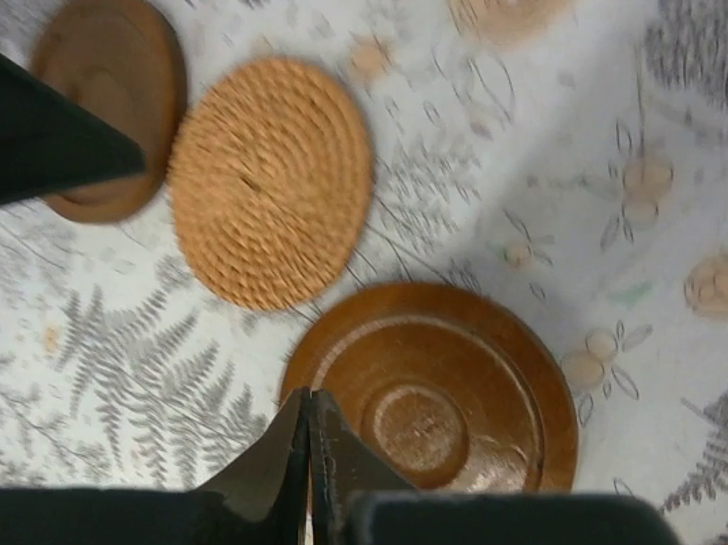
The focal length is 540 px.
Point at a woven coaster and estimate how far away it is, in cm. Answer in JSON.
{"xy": [271, 163], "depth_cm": 21.1}
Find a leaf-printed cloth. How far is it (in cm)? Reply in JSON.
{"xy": [558, 139], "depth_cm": 16.6}
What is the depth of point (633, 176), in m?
0.157
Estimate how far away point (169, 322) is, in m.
0.253
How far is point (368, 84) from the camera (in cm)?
19.5
